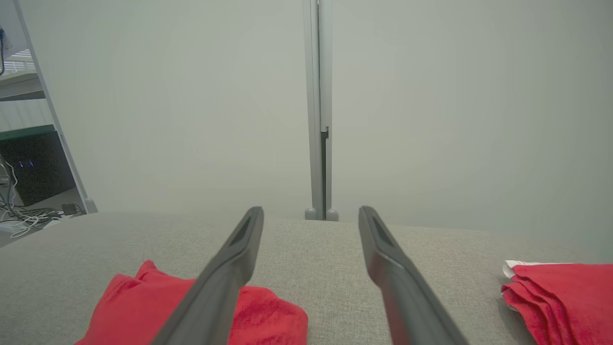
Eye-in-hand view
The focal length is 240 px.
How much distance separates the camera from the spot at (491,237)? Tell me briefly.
Approximately 37.3 centimetres.
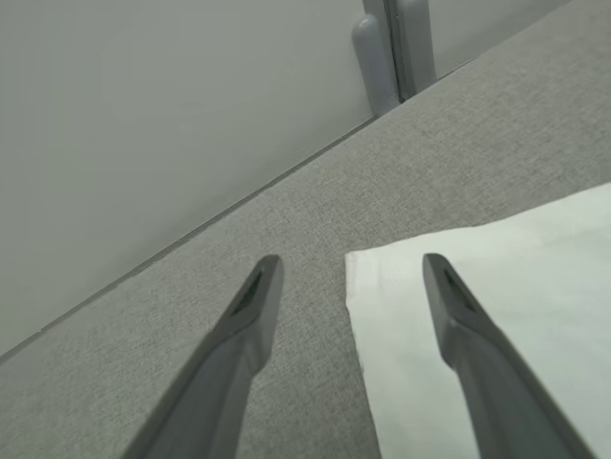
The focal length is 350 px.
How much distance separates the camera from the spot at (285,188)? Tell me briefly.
Approximately 20.2 centimetres.
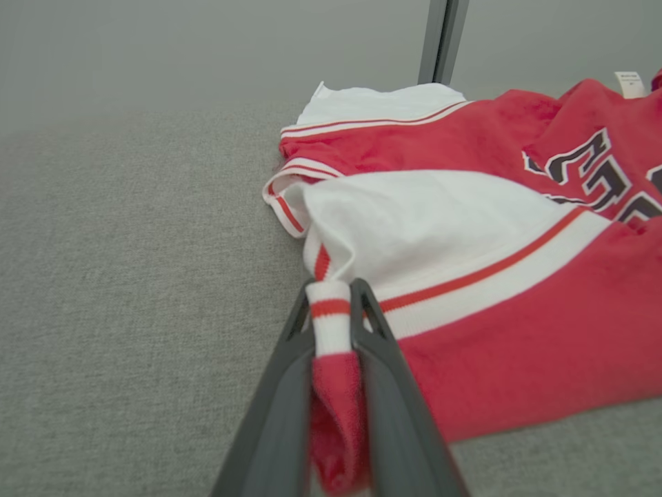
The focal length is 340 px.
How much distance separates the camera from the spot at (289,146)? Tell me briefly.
Approximately 21.2 centimetres.
